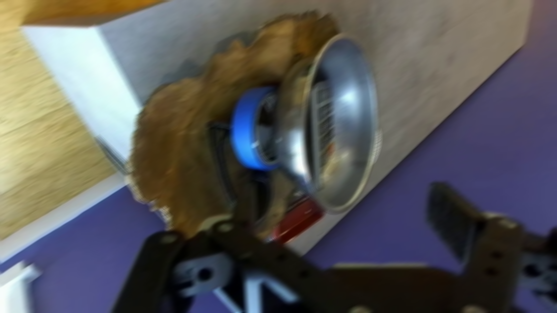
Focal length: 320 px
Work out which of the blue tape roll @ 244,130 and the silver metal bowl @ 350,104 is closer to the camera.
blue tape roll

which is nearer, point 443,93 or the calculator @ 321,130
calculator @ 321,130

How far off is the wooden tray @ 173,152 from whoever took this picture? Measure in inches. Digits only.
12.8

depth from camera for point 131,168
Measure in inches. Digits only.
10.8

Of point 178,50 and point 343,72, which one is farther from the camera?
point 343,72

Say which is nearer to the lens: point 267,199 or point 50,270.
point 267,199

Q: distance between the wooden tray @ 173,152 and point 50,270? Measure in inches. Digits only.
25.9

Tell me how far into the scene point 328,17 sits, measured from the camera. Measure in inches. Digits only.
14.7

